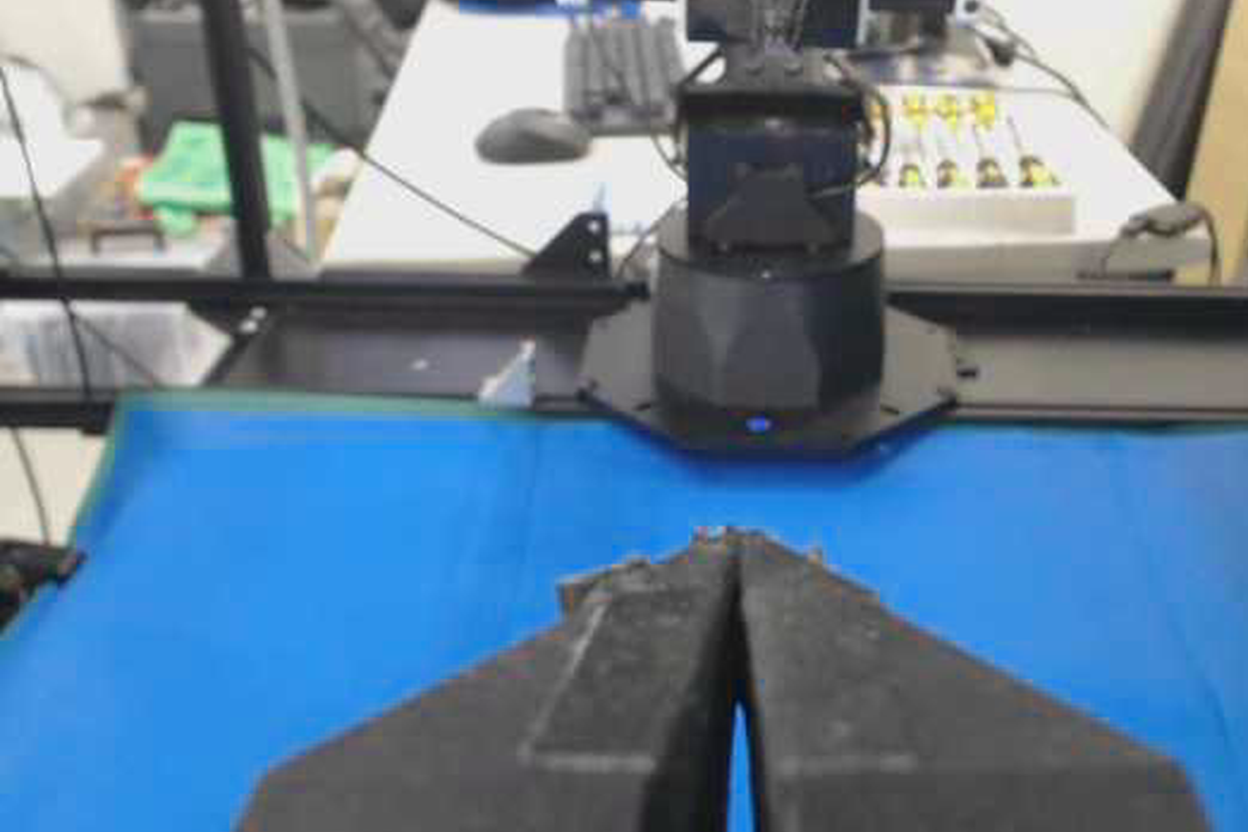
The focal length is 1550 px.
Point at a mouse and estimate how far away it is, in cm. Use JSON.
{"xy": [531, 135], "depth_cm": 132.2}
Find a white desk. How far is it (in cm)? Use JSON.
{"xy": [457, 180], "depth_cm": 127.5}
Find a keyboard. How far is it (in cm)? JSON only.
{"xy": [627, 77], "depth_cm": 147.7}
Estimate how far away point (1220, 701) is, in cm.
62.8
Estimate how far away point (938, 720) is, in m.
0.09
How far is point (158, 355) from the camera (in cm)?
92.8
